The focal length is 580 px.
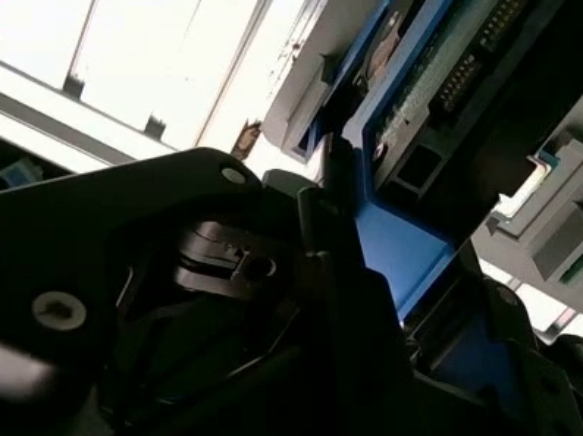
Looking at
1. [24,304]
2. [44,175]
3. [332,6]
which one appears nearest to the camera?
[24,304]

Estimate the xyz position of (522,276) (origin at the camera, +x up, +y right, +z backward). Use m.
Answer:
(-0.030, 0.118, -0.289)

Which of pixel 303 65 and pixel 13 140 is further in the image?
pixel 13 140

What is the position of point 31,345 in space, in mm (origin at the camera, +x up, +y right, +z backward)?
(-14, -28, -64)

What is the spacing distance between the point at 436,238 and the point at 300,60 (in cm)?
15.5

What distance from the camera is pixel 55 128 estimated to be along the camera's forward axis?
11.17 inches

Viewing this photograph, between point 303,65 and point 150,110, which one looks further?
point 150,110

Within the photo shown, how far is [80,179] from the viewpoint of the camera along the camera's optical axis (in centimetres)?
9.2

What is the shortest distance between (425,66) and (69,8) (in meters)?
0.187

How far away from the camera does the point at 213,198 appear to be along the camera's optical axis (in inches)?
4.06

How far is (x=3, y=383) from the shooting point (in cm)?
6.5

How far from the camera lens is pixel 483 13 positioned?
0.112 m

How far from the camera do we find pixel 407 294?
0.406 ft

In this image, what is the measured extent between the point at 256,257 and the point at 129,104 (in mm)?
190

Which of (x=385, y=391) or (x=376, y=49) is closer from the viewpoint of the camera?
(x=385, y=391)

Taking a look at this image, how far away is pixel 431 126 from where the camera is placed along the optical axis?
11.5 cm

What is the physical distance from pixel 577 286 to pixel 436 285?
0.641ft

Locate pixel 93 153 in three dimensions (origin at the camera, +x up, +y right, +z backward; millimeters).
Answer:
(31, -95, -288)

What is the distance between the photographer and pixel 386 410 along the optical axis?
7.1 cm

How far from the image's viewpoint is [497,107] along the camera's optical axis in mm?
109

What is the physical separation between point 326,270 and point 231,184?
0.089 feet

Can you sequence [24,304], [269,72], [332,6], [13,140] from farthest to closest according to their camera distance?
1. [13,140]
2. [269,72]
3. [332,6]
4. [24,304]

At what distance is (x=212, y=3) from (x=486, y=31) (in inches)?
6.57
